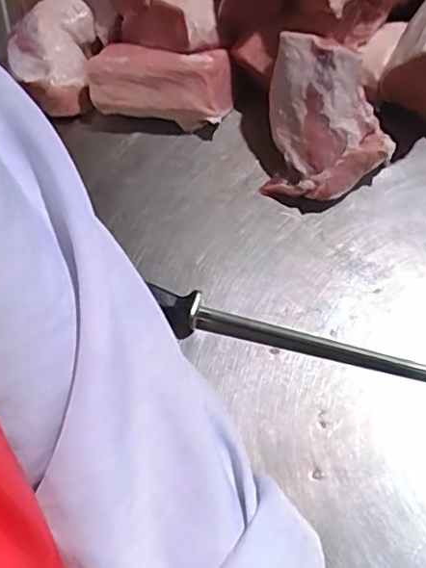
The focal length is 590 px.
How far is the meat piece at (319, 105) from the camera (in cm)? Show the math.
Edge pixels: (319, 36), (319, 201)
Actual span ~ 18.7 cm
Apparent span = 201 - 36 = 165 px
Distance = focal length * actual span / apparent span = 590 * 18.7 / 165 = 66.9 cm
